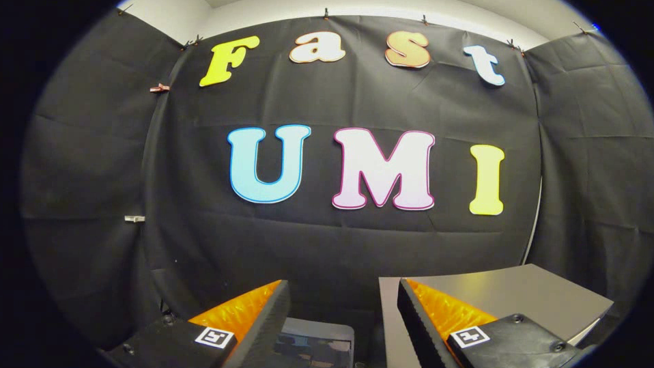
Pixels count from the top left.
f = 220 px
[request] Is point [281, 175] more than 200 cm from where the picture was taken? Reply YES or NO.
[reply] NO
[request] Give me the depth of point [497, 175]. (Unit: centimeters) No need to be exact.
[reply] About 67 cm
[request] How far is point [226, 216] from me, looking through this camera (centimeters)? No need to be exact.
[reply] About 78 cm
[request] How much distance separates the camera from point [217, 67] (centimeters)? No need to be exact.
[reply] About 89 cm
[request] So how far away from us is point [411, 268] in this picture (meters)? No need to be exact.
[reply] About 0.69 m
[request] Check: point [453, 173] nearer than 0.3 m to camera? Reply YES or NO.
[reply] NO
